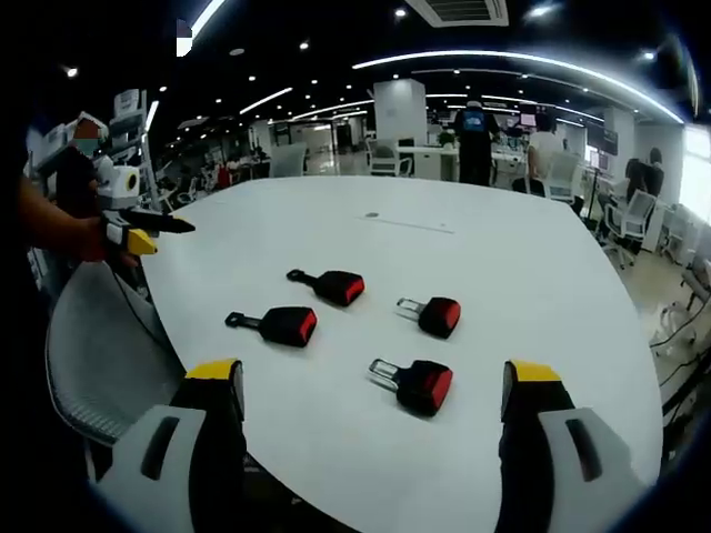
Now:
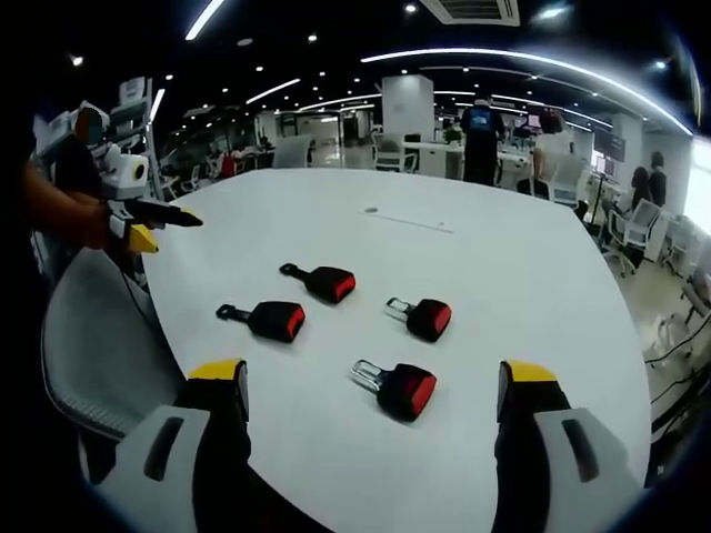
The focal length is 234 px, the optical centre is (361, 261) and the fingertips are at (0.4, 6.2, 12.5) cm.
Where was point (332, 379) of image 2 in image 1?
[349, 380]
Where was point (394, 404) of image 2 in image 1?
[413, 400]
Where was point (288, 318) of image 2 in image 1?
[300, 322]
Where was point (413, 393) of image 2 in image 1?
[432, 388]
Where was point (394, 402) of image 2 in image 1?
[414, 398]
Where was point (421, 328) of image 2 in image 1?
[433, 325]
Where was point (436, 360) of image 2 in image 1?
[449, 355]
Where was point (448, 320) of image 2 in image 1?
[458, 316]
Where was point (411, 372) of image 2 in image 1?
[429, 368]
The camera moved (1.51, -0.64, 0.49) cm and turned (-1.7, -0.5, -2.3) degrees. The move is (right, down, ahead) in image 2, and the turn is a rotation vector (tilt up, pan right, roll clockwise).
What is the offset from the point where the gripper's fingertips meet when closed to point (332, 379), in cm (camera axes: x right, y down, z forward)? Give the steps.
Match in image 1: (349, 380)
Lens distortion: small
With the camera's turn undone = (349, 380) rotated by (1.7, 0.5, 2.3) degrees = (347, 371)
Shift in x = 347 − 332 = 15 px
Pixels from centre = 347 − 361 = -14 px
Depth = (focal length × move right − pixels from centre × move ahead) / shift = (234 × 1.51 − (-14) × 0.49) / 15 = (353.34 − (-6.86)) / 15 = 360.2 / 15 = 24.0 cm
Right of the camera ≈ -3.3 cm
Down from the camera ≈ 13.4 cm
Offset = (right, down, depth) − fingertips = (-3.3, 13.4, 24.0) − (0.4, 6.2, 12.5) = (-3.7, 7.2, 11.5) cm
Between the fingers? no
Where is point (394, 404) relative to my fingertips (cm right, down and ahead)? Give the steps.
Match in image 1: (413, 400)
Lens distortion: too large to triangulate
Estimated depth ≈ 18.9 cm
Right of the camera ≈ 3.0 cm
Down from the camera ≈ 13.5 cm
Offset = (right, down, depth) − fingertips = (3.0, 13.5, 18.9) − (0.4, 6.2, 12.5) = (2.6, 7.3, 6.4) cm
Between the fingers? no
